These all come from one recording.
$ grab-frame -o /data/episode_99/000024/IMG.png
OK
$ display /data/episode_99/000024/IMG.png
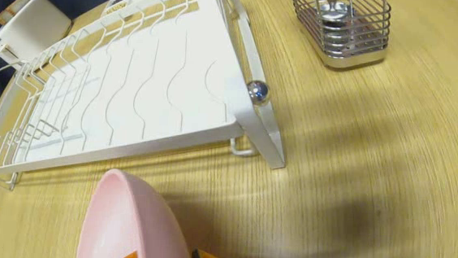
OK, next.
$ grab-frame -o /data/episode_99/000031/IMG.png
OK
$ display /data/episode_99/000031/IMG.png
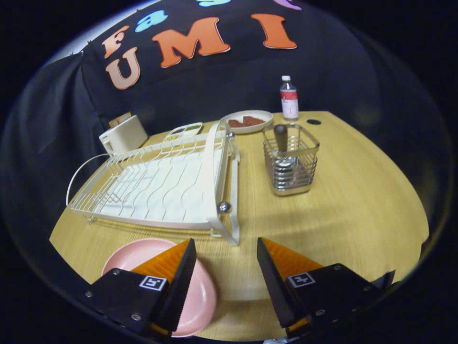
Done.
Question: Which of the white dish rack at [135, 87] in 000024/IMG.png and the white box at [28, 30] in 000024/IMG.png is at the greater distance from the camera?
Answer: Between the white dish rack at [135, 87] in 000024/IMG.png and the white box at [28, 30] in 000024/IMG.png, the one lying at greater depth is the white box.

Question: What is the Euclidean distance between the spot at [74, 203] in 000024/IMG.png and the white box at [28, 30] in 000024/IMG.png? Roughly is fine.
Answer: The segment joining the spot at [74, 203] in 000024/IMG.png and the white box at [28, 30] in 000024/IMG.png has a length of 469 millimeters.

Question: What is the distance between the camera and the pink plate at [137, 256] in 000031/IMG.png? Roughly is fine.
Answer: Seen from the camera, the pink plate at [137, 256] in 000031/IMG.png lies at a depth of 177 millimeters.

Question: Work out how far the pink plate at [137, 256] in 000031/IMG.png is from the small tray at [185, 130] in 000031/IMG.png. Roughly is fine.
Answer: The actual distance between the pink plate at [137, 256] in 000031/IMG.png and the small tray at [185, 130] in 000031/IMG.png is close to 537 millimeters.

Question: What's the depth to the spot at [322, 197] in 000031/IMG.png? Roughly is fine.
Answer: Seen from the camera, the spot at [322, 197] in 000031/IMG.png lies at a depth of 216 millimeters.

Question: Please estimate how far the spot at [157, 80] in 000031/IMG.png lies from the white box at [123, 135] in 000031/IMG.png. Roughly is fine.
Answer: The vector from the spot at [157, 80] in 000031/IMG.png to the white box at [123, 135] in 000031/IMG.png has a length of 374 millimeters.

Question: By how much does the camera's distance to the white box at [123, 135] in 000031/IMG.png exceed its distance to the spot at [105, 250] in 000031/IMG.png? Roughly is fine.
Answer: Along the viewing axis, the white box at [123, 135] in 000031/IMG.png lies beyond the spot at [105, 250] in 000031/IMG.png by 296 millimeters.

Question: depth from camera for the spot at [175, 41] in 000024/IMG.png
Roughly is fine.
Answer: From the lens, the spot at [175, 41] in 000024/IMG.png is about 325 millimeters away.

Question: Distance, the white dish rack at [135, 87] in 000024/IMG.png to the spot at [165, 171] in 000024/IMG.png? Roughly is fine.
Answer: The white dish rack at [135, 87] in 000024/IMG.png and the spot at [165, 171] in 000024/IMG.png are 136 millimeters apart.

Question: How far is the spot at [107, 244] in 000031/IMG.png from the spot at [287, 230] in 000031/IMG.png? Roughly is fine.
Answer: The segment joining the spot at [107, 244] in 000031/IMG.png and the spot at [287, 230] in 000031/IMG.png has a length of 337 millimeters.

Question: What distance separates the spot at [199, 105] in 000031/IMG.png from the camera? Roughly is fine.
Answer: Along the camera's viewing axis, the spot at [199, 105] in 000031/IMG.png is 674 millimeters out.

